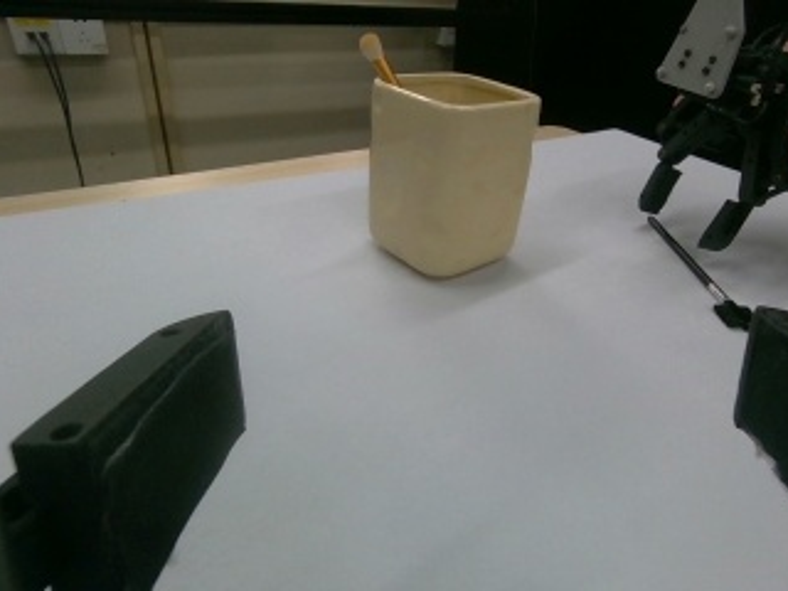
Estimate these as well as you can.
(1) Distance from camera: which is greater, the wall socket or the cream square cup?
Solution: the wall socket
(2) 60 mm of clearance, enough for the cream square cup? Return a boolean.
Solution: false
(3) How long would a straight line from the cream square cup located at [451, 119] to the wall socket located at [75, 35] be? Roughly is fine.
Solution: approx. 1250 mm
